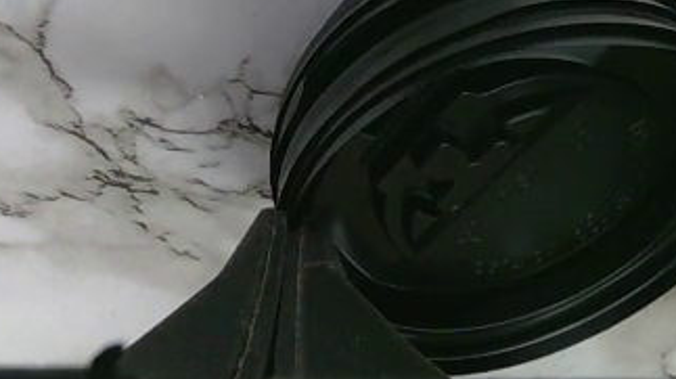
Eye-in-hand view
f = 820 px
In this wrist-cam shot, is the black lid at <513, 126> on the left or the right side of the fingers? right
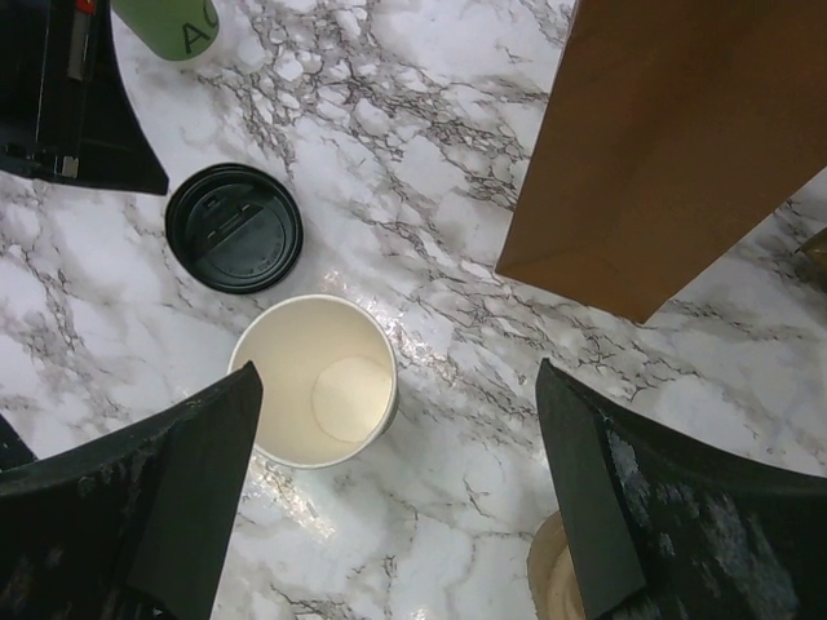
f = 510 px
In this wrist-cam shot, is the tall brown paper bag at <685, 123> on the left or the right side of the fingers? right
